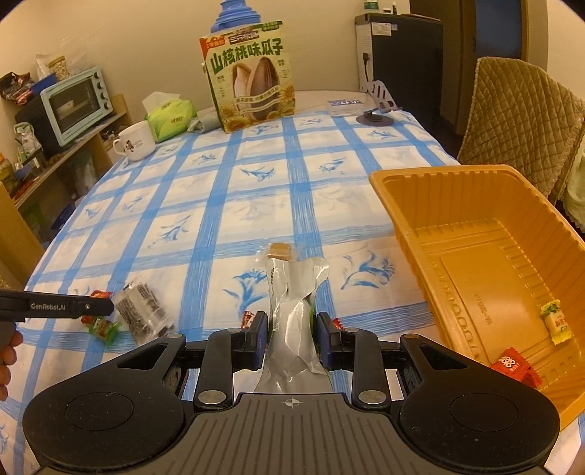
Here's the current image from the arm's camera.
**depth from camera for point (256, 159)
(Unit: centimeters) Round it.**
46 cm.

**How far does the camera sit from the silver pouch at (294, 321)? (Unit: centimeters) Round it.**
13 cm.

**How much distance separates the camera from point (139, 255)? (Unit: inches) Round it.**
13 in.

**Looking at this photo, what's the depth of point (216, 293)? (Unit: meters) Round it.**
0.26 m.

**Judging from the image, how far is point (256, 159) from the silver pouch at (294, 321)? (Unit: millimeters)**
391 mm.

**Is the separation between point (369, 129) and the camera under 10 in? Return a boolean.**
False

